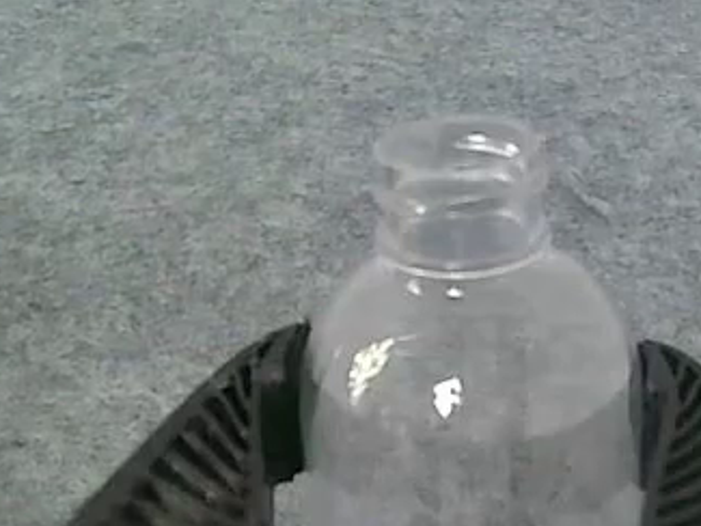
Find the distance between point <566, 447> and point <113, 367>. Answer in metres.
0.185 metres.
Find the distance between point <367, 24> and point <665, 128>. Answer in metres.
0.123 metres.
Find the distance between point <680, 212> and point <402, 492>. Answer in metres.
0.210 metres.
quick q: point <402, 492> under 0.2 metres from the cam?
Yep.
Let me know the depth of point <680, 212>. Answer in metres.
0.299 metres.
